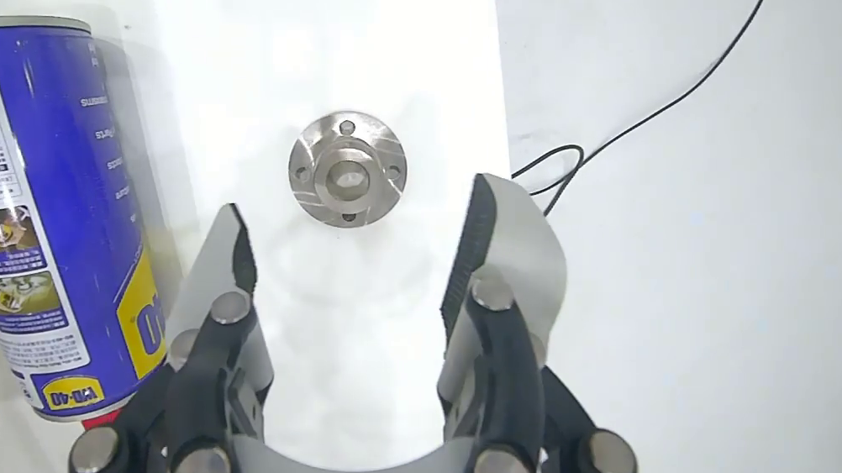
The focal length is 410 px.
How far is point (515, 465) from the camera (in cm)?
6.6
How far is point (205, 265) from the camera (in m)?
0.100
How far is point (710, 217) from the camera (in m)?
0.817
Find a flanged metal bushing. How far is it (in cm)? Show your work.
Position in the image: (349, 165)
Endpoints: (288, 169), (406, 169)
Size in the image = 406 - 288 = 118 px
Physical size ≈ 5.4 cm
Depth = focal length × physical size / size in the image = 410 × 5.4 / 118 = 18.8 cm
